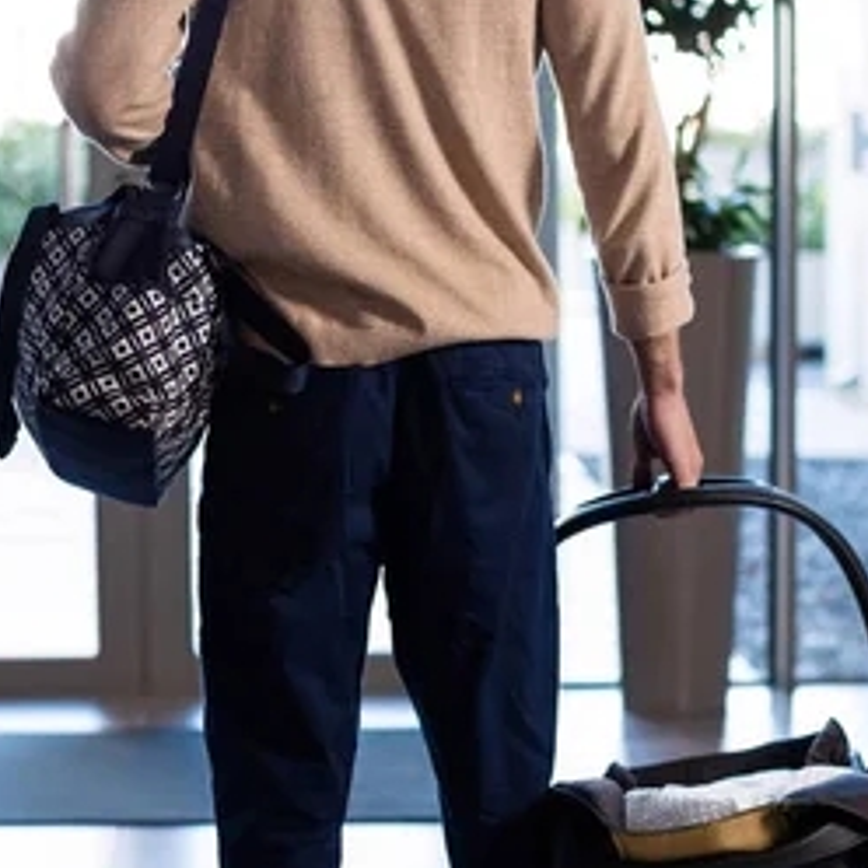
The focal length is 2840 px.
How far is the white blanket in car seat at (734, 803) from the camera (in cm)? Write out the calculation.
Endpoints: (624, 801), (848, 770)
Real span ≈ 20.0 cm
Apparent span = sqrt((848 - 624)^2 + (801 - 770)^2) = 226 px
Depth = focal length * real span / apparent span = 2840 * 20.0 / 226 = 251.3 cm
